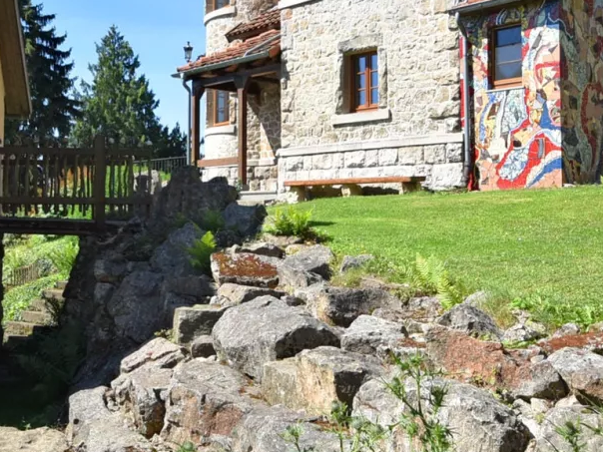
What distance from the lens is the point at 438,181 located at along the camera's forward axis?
16.1 m

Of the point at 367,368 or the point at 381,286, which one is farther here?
the point at 381,286

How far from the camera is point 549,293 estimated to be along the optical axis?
5.99 m

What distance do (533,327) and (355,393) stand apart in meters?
1.20

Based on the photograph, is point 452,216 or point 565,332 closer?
point 565,332

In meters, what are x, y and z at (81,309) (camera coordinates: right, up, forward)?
(-2.98, -1.11, 11.76)

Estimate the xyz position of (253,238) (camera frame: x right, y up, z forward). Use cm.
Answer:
(-56, -13, 1002)

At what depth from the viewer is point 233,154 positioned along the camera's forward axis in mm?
23191

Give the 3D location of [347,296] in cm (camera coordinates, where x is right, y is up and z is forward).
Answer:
(37, -54, 679)

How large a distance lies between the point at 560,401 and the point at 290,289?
149 inches

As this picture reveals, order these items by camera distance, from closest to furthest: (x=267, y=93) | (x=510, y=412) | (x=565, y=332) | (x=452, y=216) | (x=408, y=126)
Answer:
1. (x=510, y=412)
2. (x=565, y=332)
3. (x=452, y=216)
4. (x=408, y=126)
5. (x=267, y=93)

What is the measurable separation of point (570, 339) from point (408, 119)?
12179 mm

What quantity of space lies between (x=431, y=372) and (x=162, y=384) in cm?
303

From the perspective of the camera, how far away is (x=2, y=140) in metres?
14.5

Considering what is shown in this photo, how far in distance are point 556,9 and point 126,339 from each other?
365 inches

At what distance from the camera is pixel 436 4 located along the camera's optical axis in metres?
16.1

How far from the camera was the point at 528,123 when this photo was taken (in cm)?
1460

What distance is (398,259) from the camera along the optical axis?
787cm

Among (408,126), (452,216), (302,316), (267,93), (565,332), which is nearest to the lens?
(565,332)

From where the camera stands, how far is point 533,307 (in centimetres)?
571

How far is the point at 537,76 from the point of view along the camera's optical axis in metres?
14.4

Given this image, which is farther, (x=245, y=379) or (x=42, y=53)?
(x=42, y=53)

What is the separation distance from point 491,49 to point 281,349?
1069 cm
